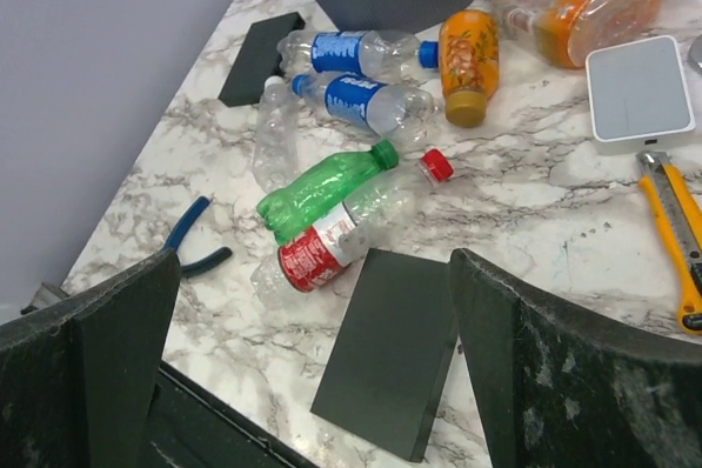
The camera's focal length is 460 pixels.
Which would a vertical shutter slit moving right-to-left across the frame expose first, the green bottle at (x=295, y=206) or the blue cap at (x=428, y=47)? the blue cap
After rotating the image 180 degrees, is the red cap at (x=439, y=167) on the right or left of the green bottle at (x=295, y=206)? left
